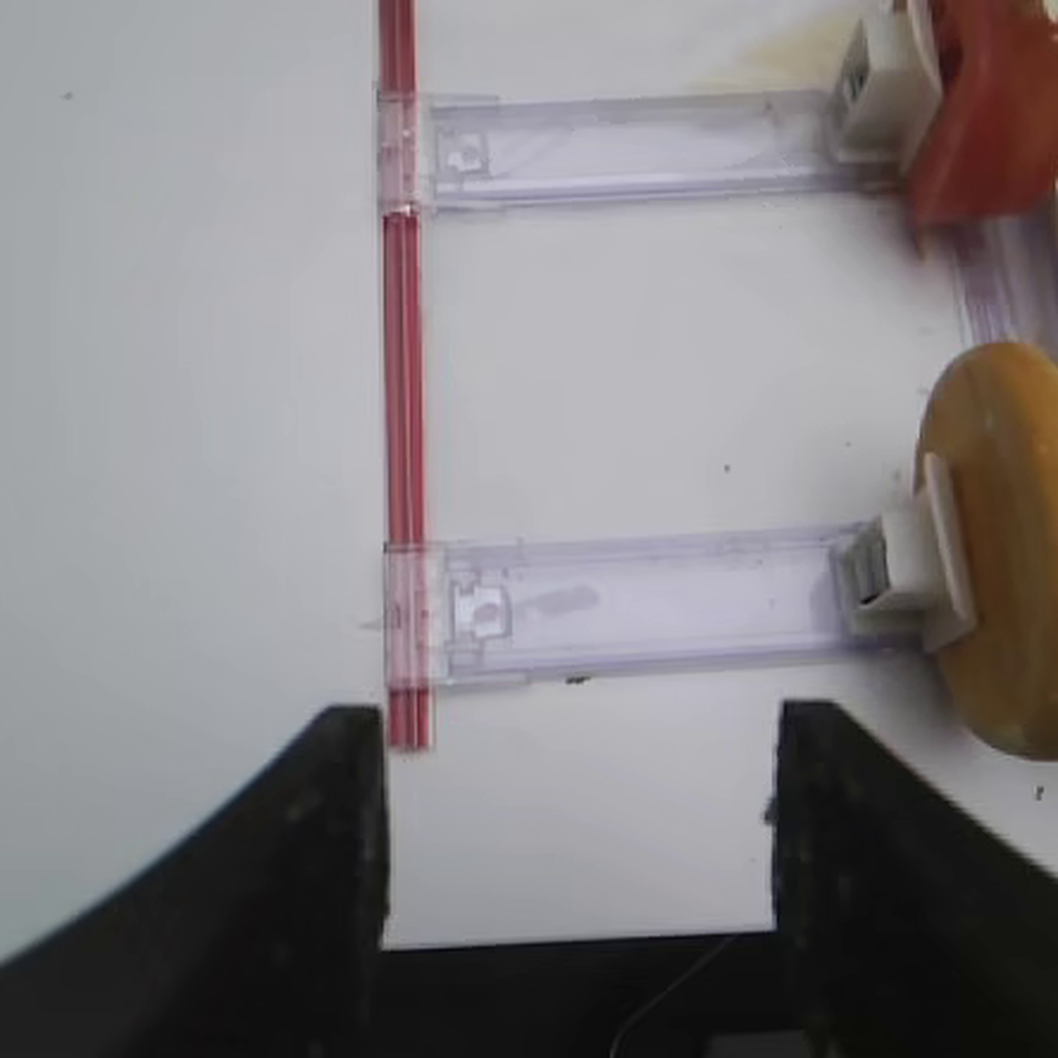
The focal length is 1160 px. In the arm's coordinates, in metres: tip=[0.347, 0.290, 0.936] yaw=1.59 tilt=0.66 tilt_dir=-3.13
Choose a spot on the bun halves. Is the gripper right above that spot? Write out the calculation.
Bun halves: at (1025, 549)
Where the gripper would land: (571, 829)
Error right in the image ≈ 0.090 m
Error up in the image ≈ 0.050 m
Image right, in the arm's axes = (cos(yaw), sin(yaw)) = (cos(1.59), sin(1.59)) = (-0.019, 1.000)
Image up, in the arm's axes = (-sin(yaw), cos(yaw)) = (-1.000, -0.019)
Move = error right × image right + error up × image up = 0.090 × (-0.019, 1.000) + 0.050 × (-1.000, -0.019) = (-0.052, 0.089) m
Target = tip + move = (0.347, 0.290) + (-0.052, 0.089) = (0.295, 0.379) m
Length of the move = √((-0.052)² + 0.089²) = 0.103 m
Lined up (within 0.02 m)? 0.103 ≥ 0.02, so no
